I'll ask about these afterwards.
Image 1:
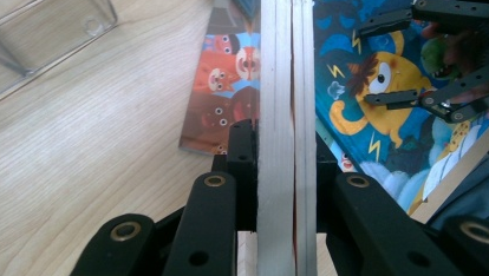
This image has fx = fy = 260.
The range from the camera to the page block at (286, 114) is 7.3 cm.
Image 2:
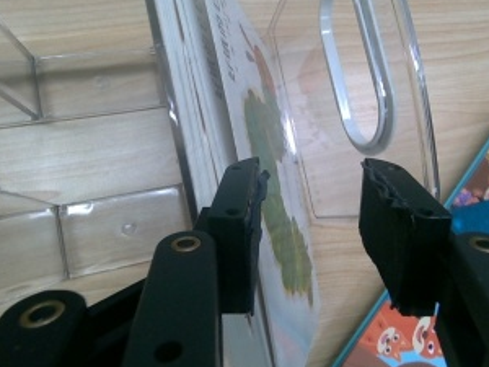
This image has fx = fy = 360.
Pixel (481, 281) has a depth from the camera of 5.8 cm.
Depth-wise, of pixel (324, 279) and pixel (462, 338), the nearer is pixel (462, 338).
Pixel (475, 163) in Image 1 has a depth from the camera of 31.0 cm.
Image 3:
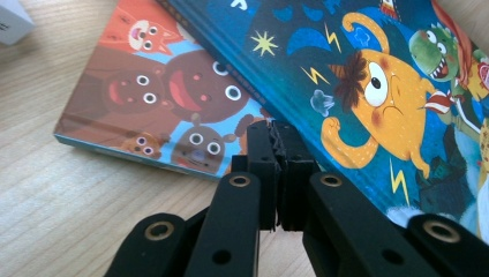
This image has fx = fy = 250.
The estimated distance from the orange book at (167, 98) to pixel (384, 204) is 12.6 cm.
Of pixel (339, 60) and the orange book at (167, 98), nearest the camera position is the orange book at (167, 98).
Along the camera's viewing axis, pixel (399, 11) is 20.4 cm out.
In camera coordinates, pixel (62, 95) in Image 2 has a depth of 24.2 cm.
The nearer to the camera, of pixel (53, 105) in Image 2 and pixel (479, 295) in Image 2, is pixel (479, 295) in Image 2.
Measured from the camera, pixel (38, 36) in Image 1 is 20.0 cm away.
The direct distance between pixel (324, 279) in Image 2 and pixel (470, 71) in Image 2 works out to 21.9 cm.
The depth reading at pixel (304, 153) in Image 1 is 7.4 cm.
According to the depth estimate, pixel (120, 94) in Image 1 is 21.4 cm from the camera.
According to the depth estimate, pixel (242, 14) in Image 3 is 13.6 cm from the camera.
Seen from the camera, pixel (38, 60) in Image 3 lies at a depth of 12.7 cm.
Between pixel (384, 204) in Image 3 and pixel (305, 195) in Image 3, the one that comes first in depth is pixel (305, 195) in Image 3.
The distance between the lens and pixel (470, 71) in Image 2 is 28.8 cm.
